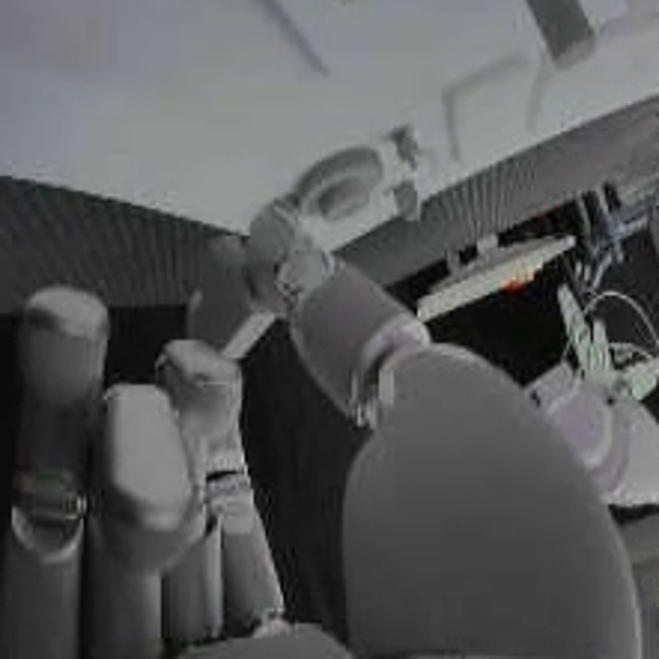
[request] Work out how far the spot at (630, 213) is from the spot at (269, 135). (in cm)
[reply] approx. 132.3 cm
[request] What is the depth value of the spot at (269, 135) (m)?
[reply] approx. 0.194 m
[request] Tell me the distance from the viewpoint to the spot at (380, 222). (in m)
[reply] approx. 0.404 m
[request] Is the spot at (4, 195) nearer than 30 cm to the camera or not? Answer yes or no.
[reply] yes
